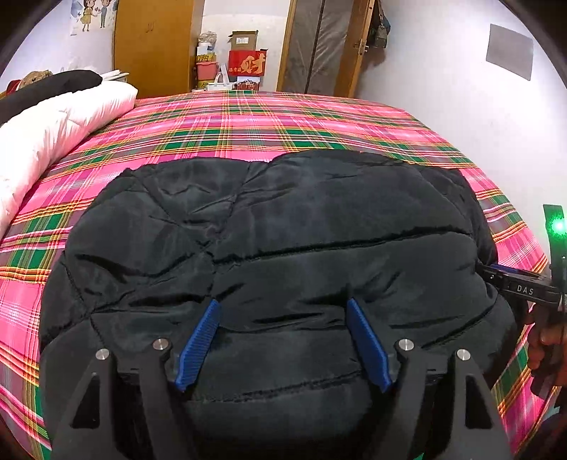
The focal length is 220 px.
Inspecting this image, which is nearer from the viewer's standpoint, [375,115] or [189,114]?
[189,114]

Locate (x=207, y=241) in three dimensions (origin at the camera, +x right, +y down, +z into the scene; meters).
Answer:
(-0.042, -0.001, 0.123)

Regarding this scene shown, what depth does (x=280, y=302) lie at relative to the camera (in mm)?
102

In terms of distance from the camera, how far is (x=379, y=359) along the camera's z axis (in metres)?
0.065

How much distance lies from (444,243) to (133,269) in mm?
193

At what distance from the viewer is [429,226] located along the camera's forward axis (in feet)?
0.400

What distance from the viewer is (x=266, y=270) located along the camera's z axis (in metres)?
0.109

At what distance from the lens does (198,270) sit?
11.2 centimetres

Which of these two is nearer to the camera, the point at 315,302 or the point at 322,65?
the point at 315,302

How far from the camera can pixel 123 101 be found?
531mm

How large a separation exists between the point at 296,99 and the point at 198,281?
3.009 ft

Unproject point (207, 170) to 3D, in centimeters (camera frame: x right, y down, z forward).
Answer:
(-5.5, -5.5, 15.2)

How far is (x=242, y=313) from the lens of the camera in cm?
10.0

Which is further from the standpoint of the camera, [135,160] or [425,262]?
[135,160]

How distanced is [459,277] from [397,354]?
0.081 meters

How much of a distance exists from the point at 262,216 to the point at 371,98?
8.468ft

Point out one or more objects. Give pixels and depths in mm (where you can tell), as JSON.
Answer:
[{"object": "black quilted puffer jacket", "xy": [276, 248], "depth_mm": 113}, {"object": "door", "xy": [319, 46]}, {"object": "wooden wardrobe", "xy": [155, 46]}, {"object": "pink plaid bed", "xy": [248, 120], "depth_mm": 522}, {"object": "white duvet", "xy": [53, 131]}]

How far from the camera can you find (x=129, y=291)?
0.100m
